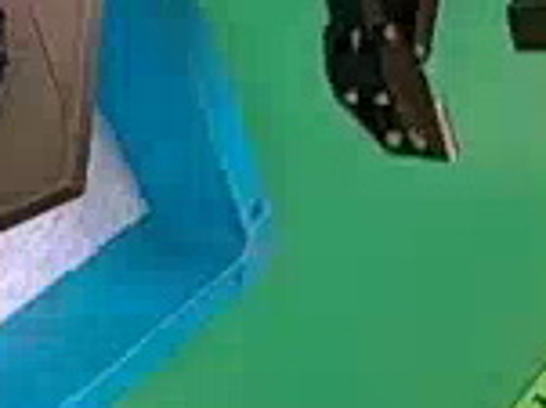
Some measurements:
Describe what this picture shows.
A blue container holding a brownish-grey object and something flat and white sits on a green surface, with a dark piece dotted with pale spots reaching in from the top.

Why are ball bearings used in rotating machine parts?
They reduce friction by letting the parts roll against each other instead of sliding.

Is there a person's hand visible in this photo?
No, no hand can be seen in the photo.

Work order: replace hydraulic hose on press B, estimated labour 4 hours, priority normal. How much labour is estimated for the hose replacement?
4 hours

Say which is nearer to the lens: the point at 265,323 or the point at 160,149.
The point at 160,149.

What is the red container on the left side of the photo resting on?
The container on the left is blue, not red, and it appears to rest on a green surface.

